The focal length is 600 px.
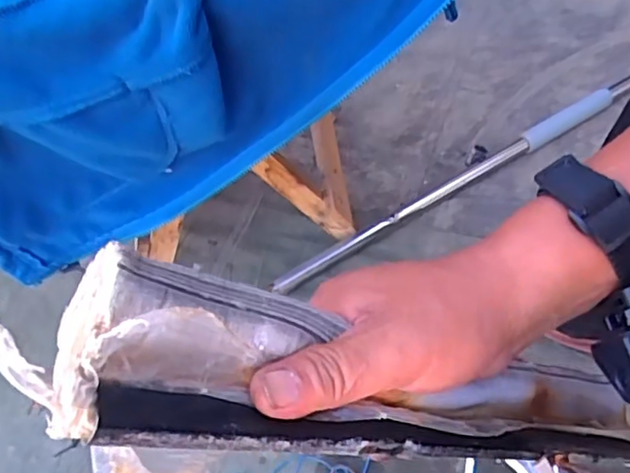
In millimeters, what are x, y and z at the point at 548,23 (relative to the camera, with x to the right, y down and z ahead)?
(446, -408, 1090)

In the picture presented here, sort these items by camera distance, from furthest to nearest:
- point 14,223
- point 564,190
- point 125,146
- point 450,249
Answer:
point 450,249, point 14,223, point 125,146, point 564,190

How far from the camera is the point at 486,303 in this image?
0.780ft

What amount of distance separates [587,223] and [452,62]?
0.87m

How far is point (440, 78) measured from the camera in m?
1.03

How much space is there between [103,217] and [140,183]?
0.06 m

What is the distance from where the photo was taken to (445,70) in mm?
1040

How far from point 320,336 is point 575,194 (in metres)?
0.13

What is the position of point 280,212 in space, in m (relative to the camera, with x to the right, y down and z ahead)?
(-0.049, -0.036, 0.902)

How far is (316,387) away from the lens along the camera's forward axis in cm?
22.1

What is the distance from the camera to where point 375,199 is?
0.92m

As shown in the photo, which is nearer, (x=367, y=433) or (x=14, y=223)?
(x=367, y=433)

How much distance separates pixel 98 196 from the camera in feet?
1.87

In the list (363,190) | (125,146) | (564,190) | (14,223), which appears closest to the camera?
(564,190)

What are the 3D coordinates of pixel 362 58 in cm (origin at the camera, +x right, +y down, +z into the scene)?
(3.8, -13.8, 45.9)

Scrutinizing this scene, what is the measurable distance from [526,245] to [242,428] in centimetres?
14.0

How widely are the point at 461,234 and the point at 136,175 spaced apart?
1.592ft

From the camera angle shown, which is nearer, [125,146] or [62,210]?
[125,146]

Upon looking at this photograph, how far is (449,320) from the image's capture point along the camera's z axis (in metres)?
0.23

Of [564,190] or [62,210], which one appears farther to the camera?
[62,210]

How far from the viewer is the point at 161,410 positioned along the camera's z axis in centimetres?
19.5

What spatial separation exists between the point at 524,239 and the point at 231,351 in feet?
0.44

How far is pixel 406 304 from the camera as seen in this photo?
23.6 centimetres
